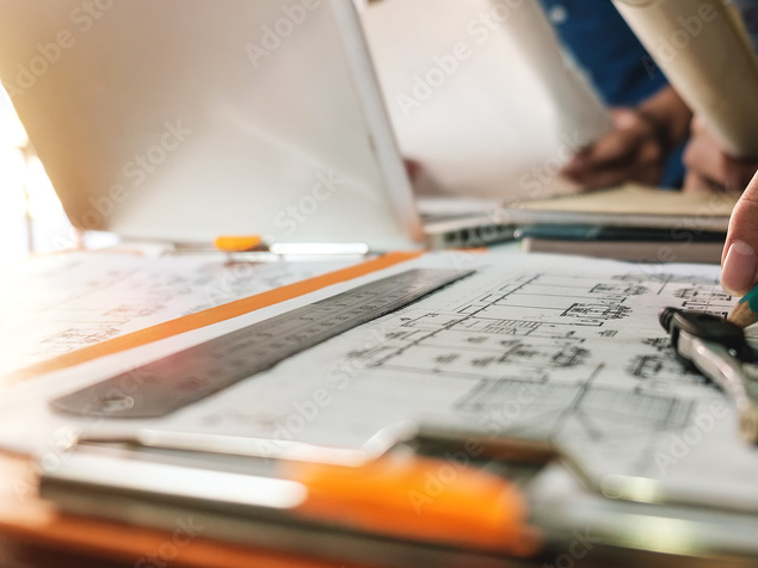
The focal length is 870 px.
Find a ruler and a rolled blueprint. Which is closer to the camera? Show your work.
Ruler: pixel (248, 349), depth ≈ 34.6 cm
Rolled blueprint: pixel (480, 71), depth ≈ 81.9 cm
Depths: 34.6 < 81.9
Closer: ruler
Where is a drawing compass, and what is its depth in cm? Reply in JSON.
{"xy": [744, 390], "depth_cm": 26.7}
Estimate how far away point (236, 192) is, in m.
0.655
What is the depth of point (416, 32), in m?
0.832
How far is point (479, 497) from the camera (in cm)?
20.4
